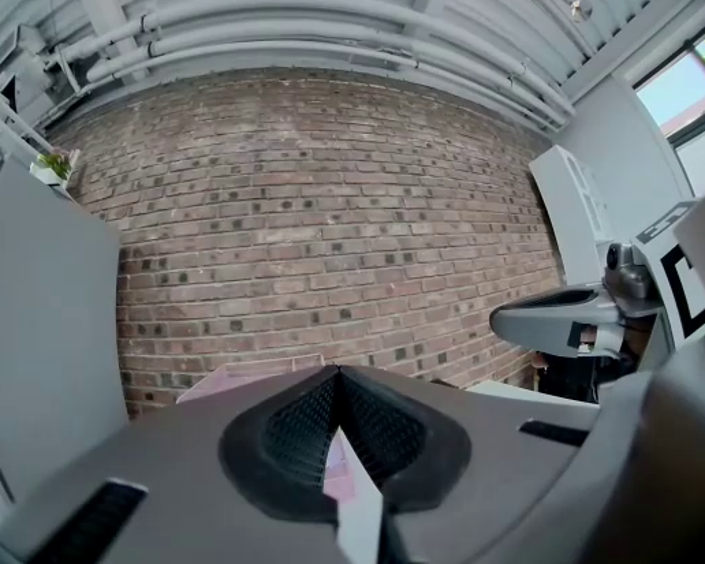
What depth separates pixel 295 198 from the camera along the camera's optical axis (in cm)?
71.0

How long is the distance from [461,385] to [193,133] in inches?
62.89

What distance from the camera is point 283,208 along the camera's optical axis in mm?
695

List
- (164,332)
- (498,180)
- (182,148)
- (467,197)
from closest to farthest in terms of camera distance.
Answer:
(164,332)
(182,148)
(467,197)
(498,180)

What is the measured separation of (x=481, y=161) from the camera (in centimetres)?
102.2

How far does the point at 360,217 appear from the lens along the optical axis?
76.4 centimetres

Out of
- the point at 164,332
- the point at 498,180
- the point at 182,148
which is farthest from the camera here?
the point at 498,180

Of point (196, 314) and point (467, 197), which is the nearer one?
point (196, 314)

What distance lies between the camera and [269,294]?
0.65m

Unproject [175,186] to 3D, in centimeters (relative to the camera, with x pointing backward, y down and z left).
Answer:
(-59.7, -36.1, 68.9)

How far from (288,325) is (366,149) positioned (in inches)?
31.75

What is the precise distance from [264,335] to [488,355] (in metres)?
0.94

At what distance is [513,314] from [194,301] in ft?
2.58

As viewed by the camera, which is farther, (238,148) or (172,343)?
(238,148)

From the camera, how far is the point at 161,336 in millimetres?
538

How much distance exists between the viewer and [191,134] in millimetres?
629

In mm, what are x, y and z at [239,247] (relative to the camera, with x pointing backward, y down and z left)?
(-642, -113, 384)

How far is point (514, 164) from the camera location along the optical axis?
3.717 feet

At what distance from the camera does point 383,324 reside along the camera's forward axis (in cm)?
73.1

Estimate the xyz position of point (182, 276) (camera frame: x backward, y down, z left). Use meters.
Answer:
(-0.580, -0.008, 0.576)

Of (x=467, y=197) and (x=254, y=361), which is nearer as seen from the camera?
(x=254, y=361)

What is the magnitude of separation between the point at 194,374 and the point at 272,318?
0.33 m

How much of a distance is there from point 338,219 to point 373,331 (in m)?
0.43
